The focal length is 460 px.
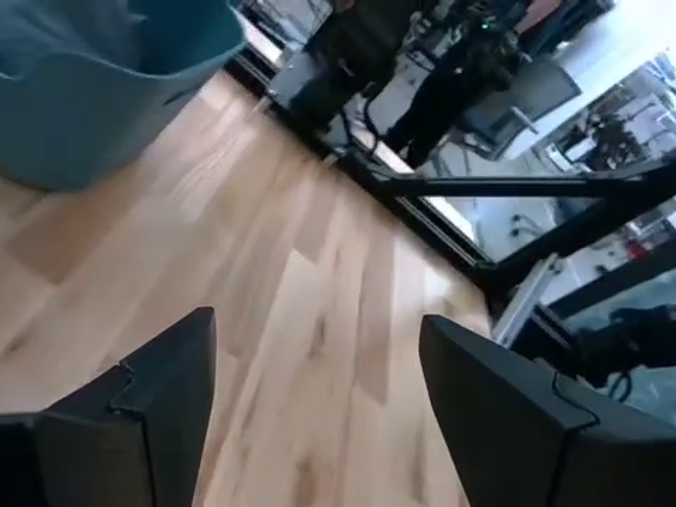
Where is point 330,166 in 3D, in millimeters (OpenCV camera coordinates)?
(-11, -112, 592)

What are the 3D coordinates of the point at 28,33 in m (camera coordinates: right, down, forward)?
(-0.172, -0.123, 0.238)

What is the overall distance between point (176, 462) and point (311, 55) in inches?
22.47

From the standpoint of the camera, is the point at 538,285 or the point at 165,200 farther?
the point at 538,285

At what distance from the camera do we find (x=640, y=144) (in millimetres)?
4036

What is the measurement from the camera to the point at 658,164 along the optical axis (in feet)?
1.832

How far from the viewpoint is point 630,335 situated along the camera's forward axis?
2.395 feet

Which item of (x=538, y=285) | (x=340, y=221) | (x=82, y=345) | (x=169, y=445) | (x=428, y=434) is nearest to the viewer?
(x=169, y=445)

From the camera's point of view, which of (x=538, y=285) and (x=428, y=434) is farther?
(x=538, y=285)

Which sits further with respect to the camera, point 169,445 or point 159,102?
point 159,102

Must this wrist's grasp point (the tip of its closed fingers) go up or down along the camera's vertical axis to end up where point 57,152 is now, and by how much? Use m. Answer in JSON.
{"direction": "up", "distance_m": 0.079}

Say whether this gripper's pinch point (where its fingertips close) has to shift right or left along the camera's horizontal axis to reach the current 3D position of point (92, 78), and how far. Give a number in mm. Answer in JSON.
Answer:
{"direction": "left", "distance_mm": 121}

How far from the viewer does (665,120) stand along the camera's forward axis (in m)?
3.934

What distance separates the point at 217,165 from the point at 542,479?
0.406 m

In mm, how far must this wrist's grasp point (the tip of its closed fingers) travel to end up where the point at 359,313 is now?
344

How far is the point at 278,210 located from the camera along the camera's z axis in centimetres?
45.4

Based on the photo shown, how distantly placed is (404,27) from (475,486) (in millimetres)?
501

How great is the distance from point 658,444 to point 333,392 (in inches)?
12.83

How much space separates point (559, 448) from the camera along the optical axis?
0.066 m

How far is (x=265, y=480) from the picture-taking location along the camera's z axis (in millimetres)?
277

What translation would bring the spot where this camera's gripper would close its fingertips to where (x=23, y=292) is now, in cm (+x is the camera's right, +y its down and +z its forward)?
(-17.5, 0.1, 12.7)

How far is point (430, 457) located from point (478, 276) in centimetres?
34.2

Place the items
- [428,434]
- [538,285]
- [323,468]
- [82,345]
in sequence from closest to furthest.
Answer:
1. [82,345]
2. [323,468]
3. [428,434]
4. [538,285]

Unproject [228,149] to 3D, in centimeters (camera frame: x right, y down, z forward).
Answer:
(-11.1, -10.5, 45.5)

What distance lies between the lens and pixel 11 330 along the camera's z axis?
22.2cm

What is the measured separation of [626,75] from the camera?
390.9 centimetres

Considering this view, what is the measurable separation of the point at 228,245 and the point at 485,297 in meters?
0.446
